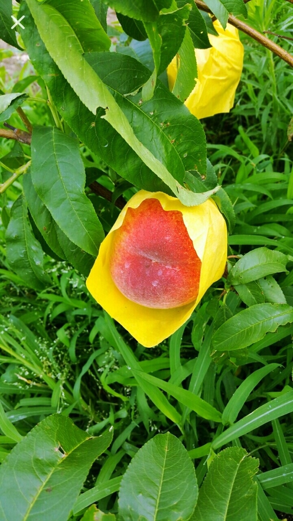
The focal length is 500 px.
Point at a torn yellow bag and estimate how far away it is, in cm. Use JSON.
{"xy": [215, 72], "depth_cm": 48.0}
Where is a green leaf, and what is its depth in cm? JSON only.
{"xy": [64, 187], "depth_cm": 33.2}
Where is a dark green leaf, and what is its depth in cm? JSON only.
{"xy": [106, 134], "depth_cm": 32.2}
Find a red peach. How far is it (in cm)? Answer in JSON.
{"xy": [155, 258], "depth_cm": 35.0}
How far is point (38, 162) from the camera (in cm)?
33.8
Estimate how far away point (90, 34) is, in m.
0.298
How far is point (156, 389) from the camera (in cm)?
44.4
